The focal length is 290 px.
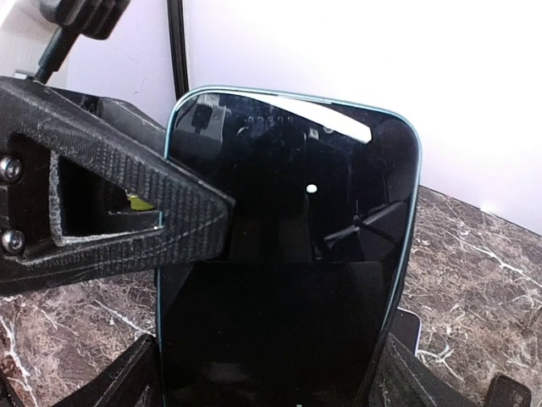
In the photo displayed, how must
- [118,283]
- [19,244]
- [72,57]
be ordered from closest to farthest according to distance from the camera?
[19,244] < [118,283] < [72,57]

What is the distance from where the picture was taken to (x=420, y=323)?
316mm

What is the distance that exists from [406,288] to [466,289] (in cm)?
11.1

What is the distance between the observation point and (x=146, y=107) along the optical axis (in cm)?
70.0

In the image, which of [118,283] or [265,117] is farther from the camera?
[118,283]

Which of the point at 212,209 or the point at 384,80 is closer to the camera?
the point at 212,209

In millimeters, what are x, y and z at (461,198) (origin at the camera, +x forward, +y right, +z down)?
(554, 451, -12)

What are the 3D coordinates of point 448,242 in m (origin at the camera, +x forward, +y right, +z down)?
(0.440, 0.327, 0.068)

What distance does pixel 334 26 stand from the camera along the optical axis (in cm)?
49.9

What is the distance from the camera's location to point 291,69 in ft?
1.974

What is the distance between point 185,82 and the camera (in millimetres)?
757

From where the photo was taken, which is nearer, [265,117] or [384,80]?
[265,117]

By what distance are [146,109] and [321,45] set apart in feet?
1.537

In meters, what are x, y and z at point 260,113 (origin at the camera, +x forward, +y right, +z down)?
(0.074, -0.001, -0.024)

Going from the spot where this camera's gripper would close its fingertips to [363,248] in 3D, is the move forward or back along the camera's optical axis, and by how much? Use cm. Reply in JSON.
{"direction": "back", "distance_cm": 1.7}

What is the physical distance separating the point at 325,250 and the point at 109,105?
0.101m

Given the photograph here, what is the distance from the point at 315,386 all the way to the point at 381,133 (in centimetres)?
8.1

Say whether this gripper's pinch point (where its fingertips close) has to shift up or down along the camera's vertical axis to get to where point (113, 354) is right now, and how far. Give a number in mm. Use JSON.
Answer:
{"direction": "down", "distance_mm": 129}

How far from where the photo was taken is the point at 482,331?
1.009 ft

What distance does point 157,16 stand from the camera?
605 millimetres

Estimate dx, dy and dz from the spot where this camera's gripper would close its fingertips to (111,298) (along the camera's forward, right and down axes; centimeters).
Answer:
(25.3, -20.8, 7.6)

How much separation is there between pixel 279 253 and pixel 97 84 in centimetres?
65.8

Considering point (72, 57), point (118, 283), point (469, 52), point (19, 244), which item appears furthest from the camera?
point (72, 57)

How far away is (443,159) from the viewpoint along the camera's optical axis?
53.5cm

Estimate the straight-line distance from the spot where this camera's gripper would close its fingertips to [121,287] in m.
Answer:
0.339

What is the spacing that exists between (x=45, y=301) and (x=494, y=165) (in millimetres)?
849

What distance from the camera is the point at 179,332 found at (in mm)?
80
